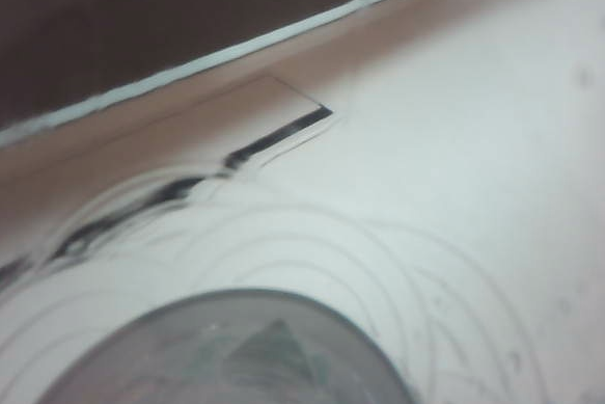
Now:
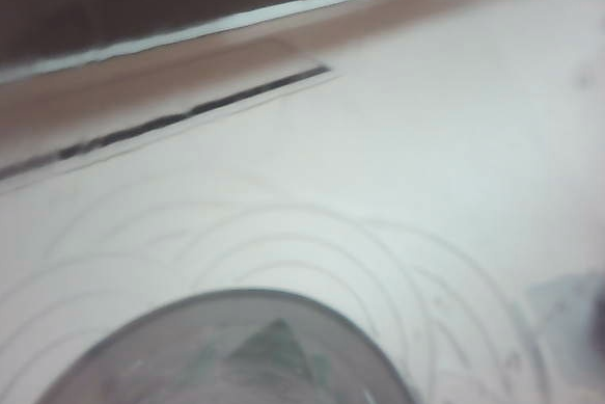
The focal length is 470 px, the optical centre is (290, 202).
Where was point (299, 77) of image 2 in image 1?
[296, 125]
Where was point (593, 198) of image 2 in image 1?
out of view
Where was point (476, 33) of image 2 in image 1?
[491, 48]
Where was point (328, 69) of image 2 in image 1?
[328, 110]
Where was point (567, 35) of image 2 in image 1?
[592, 43]
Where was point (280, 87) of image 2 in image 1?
[276, 141]
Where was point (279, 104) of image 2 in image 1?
[275, 165]
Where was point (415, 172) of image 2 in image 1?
[432, 254]
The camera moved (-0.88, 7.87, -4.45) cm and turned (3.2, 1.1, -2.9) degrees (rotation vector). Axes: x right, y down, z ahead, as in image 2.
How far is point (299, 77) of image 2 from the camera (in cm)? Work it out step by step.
Same point in image 1: (296, 125)
Lens distortion: small
Corrected for the turn = (296, 125) rotated by (-3.2, -1.1, 2.9) degrees = (290, 152)
Shift in y = 152 - 77 = 75 px
Pixels from centre = 152 - 202 = -50 px
Depth = (focal length * move down - pixels from centre * move ahead) / shift = (470 * 7.87 - (-50) * (-4.45)) / 75 = (3698.9 - 222.5) / 75 = 3476.4 / 75 = 46.4 cm
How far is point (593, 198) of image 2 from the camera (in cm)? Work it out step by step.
Same point in image 1: out of view, so can't triangulate
Estimated depth: about 34.4 cm
